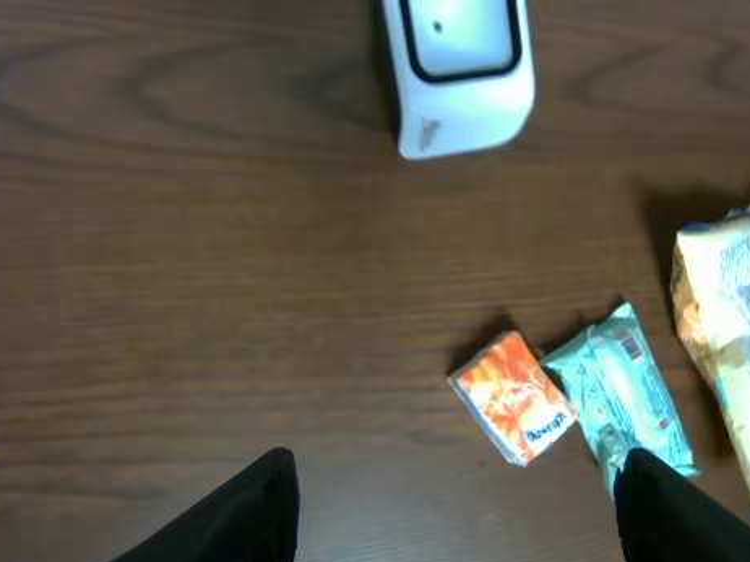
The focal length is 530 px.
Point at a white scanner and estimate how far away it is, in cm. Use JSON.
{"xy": [458, 39], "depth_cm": 31.3}
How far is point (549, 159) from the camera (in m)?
0.398
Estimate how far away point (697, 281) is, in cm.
35.9
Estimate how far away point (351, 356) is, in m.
0.344
